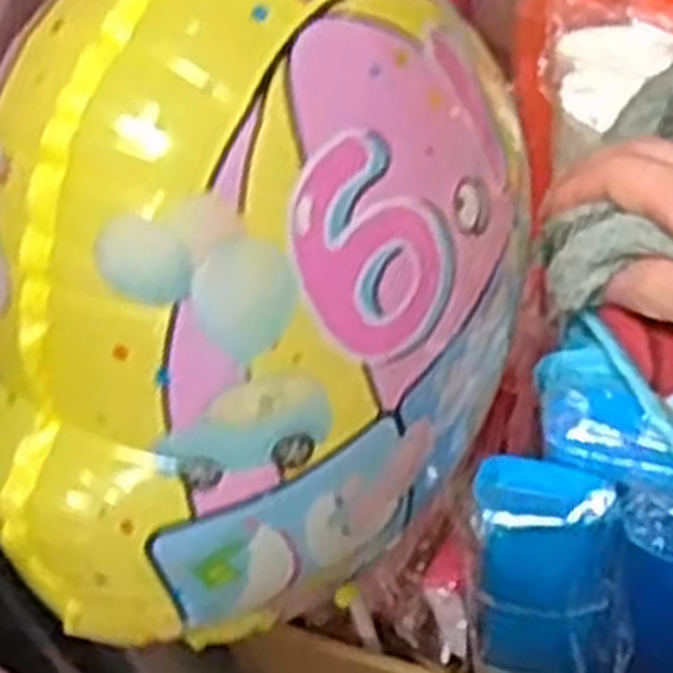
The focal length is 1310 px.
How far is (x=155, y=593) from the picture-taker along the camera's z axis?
0.371m

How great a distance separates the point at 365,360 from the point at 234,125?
7.1 centimetres

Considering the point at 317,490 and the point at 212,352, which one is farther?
the point at 317,490

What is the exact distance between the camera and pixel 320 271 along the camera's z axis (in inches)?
13.18

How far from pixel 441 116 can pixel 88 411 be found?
123mm

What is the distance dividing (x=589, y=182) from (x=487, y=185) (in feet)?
0.314

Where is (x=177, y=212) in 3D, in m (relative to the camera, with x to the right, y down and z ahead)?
(-0.037, -0.029, 0.318)

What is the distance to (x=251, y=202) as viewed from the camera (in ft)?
1.054

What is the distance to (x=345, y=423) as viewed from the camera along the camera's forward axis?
0.356 m

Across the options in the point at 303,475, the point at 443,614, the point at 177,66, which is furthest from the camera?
the point at 443,614

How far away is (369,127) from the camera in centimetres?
33.8

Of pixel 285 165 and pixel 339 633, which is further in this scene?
pixel 339 633

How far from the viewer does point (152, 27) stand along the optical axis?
0.328 m

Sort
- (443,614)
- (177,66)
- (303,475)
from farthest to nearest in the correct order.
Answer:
(443,614) > (303,475) > (177,66)

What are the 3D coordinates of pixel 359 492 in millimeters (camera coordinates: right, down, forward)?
(7, 45, 377)

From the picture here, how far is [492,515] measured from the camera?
0.447m

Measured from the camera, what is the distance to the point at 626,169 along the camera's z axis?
0.448m

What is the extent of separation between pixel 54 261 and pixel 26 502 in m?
0.068

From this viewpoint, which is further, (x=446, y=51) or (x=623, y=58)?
(x=623, y=58)

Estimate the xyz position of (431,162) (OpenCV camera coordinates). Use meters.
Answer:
(0.026, -0.046, 0.356)

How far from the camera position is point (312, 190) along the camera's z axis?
33.0 cm

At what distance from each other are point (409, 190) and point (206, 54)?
0.203 ft

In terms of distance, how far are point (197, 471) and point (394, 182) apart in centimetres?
9.2
